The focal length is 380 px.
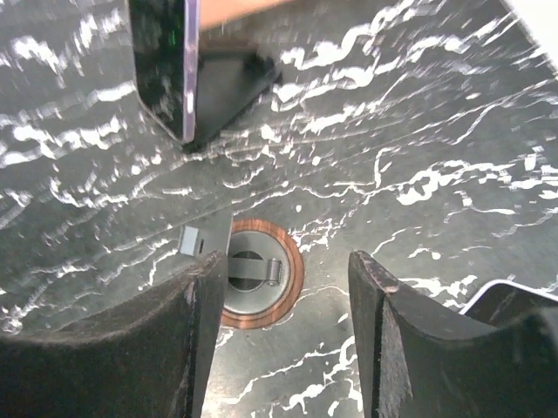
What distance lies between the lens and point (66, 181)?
0.38 m

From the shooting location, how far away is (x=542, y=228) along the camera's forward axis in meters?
0.31

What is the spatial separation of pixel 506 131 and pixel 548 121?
43mm

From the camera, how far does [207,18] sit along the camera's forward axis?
0.41 meters

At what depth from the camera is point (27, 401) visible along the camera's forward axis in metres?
0.05

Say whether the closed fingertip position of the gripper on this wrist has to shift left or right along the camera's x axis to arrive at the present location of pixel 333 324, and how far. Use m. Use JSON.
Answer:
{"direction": "right", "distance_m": 0.043}

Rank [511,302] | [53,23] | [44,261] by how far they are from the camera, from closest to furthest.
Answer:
[511,302] < [44,261] < [53,23]

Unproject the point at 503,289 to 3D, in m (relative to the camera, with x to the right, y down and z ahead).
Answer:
(0.180, 0.065, 0.288)

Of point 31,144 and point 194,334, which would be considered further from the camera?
point 31,144

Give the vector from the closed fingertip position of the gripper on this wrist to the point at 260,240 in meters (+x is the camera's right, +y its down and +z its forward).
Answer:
(-0.019, 0.009, 0.187)

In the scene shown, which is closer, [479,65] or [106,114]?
[479,65]

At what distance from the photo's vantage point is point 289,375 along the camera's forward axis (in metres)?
0.30

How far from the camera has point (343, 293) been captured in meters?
0.32

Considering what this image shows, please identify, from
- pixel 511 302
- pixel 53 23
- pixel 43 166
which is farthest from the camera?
pixel 53 23

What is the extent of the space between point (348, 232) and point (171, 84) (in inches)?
7.52

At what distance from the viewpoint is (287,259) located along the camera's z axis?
32.8cm

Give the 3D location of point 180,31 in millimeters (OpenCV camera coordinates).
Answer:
(-67, -121, 263)

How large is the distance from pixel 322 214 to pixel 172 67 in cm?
17.1

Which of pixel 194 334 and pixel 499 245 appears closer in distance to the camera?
pixel 194 334

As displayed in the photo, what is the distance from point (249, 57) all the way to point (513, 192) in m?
0.28

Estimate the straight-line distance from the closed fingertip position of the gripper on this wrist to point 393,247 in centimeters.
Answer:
19.9

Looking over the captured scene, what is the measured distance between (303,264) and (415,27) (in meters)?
0.28

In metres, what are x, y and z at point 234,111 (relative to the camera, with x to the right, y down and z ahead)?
(-0.042, -0.094, 0.371)

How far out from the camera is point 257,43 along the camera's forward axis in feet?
1.21

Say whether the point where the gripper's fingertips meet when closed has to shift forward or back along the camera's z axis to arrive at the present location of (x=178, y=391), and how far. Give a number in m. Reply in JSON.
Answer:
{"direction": "back", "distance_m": 0.058}

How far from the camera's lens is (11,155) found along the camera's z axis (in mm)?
396

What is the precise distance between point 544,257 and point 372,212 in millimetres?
150
